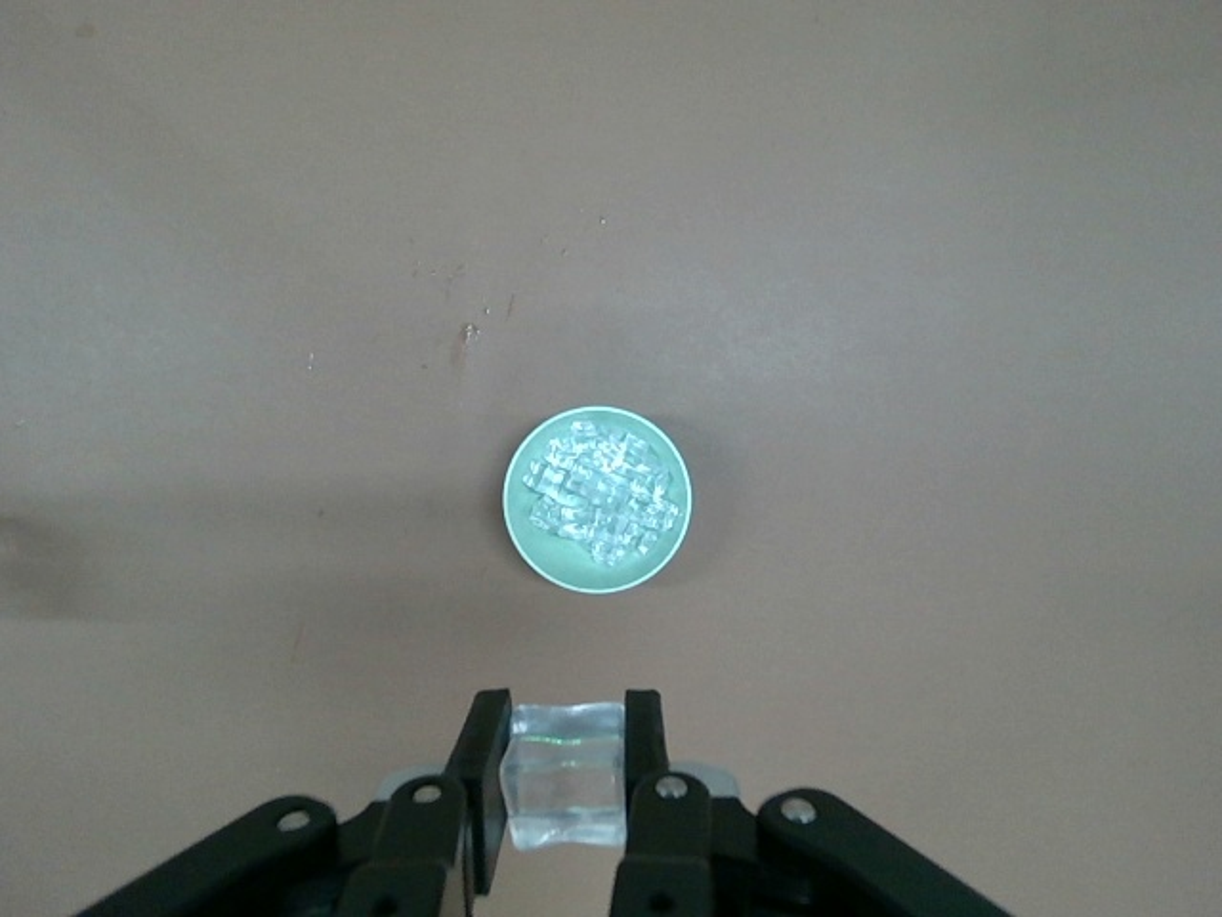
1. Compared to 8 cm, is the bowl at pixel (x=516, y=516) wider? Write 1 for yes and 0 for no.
1
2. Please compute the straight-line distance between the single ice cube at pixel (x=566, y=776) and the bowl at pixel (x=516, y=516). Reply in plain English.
Somewhere around 41.3 cm.
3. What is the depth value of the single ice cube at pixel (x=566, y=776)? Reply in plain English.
Depth: 14.2 cm.
